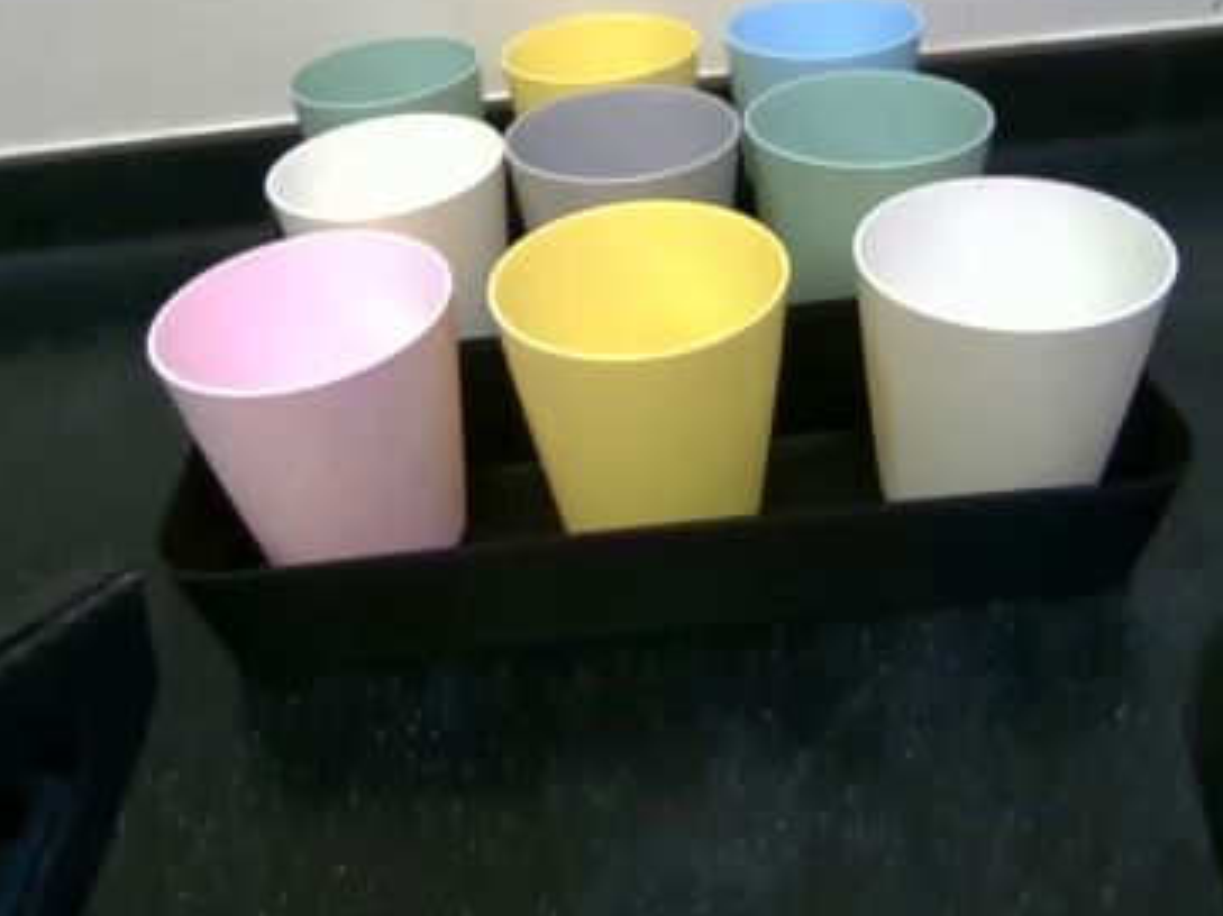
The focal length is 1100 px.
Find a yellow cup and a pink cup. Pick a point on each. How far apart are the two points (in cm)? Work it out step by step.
Yellow cup: pixel (638, 365), depth ≈ 24.1 cm
Pink cup: pixel (318, 395), depth ≈ 24.7 cm
Offset in the image plane ≈ 7.2 cm
Depth offset = 24.7 - 24.1 = 0.6 cm
Straight-line distance = √(offset in the image plane² + depth offset²) = √(7.2² + 0.6²) = 7.2 cm
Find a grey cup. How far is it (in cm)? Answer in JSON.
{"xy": [621, 153], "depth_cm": 37.9}
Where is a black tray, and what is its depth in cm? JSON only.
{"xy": [672, 564], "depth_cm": 26.7}
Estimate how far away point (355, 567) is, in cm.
26.2
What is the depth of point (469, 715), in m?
0.271
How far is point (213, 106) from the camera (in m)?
0.485
